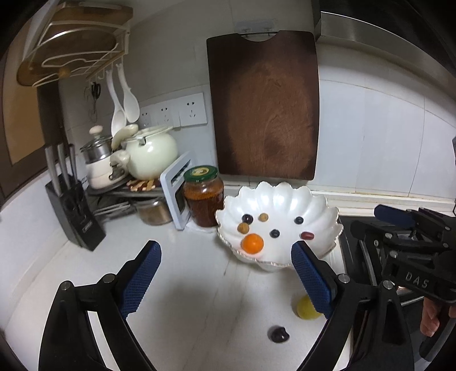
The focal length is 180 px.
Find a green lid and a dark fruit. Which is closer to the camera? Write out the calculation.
Green lid: at (201, 174), depth ≈ 40.0 cm
Dark fruit: at (278, 334), depth ≈ 18.9 cm
Comparison: 18.9 < 40.0
Answer: dark fruit
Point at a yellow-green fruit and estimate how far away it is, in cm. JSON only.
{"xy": [306, 310], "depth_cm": 20.6}
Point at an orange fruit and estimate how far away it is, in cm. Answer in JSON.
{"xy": [253, 243], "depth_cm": 33.8}
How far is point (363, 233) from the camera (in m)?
0.122
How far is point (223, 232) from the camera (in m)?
0.359
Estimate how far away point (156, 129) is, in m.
0.399
